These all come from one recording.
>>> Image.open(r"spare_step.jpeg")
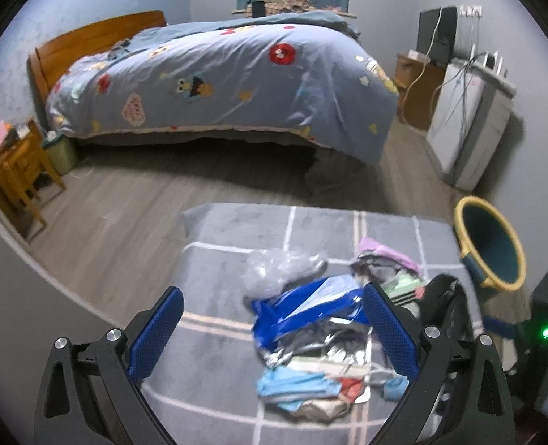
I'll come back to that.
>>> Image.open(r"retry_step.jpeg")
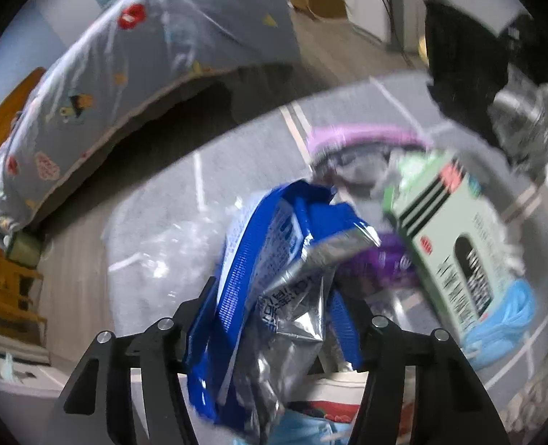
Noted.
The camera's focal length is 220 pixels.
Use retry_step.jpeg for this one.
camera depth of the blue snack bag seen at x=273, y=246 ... 0.101 m.
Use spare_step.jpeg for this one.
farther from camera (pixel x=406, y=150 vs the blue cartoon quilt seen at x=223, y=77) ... Pixel x=406, y=150.
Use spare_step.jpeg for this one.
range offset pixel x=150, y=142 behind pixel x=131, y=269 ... 0.313 m.
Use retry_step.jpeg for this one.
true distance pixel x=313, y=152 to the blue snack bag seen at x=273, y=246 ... 0.121 m.
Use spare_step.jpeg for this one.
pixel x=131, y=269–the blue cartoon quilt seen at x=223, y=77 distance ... 0.655 m.
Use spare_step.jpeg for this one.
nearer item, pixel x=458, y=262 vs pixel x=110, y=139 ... Pixel x=458, y=262.
